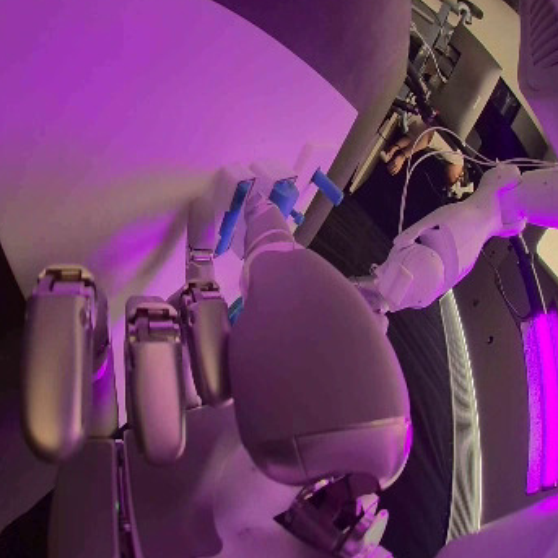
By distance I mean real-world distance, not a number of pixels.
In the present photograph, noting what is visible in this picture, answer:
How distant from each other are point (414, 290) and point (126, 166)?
380mm

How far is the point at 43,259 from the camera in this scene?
4.8 centimetres

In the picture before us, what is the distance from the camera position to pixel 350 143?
0.380m

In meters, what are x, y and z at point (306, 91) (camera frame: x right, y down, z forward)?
(0.025, -0.108, 0.139)

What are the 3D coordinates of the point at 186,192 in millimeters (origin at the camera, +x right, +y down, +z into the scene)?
(-47, -36, 102)

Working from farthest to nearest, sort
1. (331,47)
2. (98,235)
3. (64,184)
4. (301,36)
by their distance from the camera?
(331,47) → (301,36) → (98,235) → (64,184)

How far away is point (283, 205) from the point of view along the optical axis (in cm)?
15.2

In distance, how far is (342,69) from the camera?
6.55 inches

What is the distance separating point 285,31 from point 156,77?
7.5cm

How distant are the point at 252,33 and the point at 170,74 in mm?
44

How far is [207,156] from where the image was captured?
0.327 ft

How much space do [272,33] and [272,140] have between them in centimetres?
6.3

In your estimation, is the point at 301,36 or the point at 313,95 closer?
the point at 301,36

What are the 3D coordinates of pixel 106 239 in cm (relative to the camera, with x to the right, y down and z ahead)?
(-7.3, -1.3, 7.3)

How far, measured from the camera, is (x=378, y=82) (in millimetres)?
296

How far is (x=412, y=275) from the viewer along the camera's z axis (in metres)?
0.320

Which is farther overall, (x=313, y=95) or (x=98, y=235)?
(x=313, y=95)

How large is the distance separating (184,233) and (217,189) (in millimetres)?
29

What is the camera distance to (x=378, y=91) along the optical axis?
0.334 meters

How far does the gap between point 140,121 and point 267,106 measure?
3.11 inches

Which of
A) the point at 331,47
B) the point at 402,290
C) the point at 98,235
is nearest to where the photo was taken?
the point at 98,235

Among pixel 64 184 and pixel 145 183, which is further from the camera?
pixel 145 183

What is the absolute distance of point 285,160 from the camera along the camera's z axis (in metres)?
0.176
